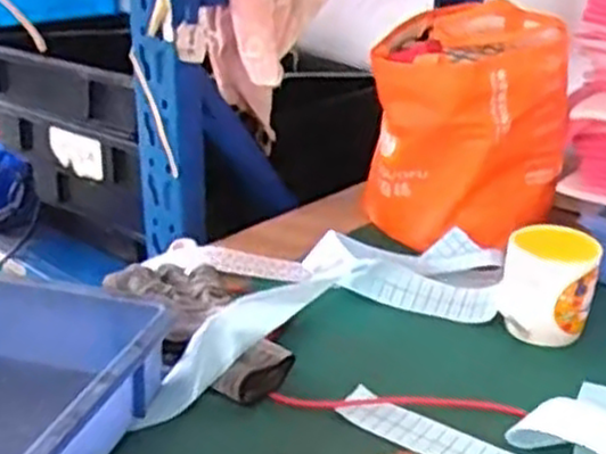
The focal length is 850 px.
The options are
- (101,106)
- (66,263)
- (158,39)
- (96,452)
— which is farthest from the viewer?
(66,263)

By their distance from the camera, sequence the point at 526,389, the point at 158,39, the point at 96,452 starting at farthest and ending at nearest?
the point at 158,39, the point at 526,389, the point at 96,452

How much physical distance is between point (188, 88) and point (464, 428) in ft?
1.495

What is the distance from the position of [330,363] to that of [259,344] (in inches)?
4.43

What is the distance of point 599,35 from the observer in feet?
3.058

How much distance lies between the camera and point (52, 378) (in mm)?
693

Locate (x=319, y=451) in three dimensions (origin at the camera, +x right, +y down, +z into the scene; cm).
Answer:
(1.3, 17.1, 64.3)

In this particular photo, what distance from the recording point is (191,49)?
0.890 m

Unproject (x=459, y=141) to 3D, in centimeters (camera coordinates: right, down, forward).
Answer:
(16.0, -8.7, 86.4)

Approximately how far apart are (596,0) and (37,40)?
68.6 centimetres

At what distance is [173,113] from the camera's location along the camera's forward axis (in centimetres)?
91.5

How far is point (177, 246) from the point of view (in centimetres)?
94.1

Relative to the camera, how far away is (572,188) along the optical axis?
0.909 m

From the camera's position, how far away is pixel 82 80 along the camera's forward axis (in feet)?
3.404

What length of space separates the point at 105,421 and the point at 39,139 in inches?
26.85

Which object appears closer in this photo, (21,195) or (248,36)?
(248,36)

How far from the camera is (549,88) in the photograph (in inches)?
34.61

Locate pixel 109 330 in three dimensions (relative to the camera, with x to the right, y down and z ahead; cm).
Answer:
(-16.4, 8.9, 73.5)

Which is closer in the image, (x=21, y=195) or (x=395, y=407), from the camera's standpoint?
(x=395, y=407)

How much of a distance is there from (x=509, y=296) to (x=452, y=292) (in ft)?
0.268

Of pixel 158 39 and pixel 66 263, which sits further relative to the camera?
pixel 66 263

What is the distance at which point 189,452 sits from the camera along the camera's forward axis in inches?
25.08

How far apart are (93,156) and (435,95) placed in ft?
1.568
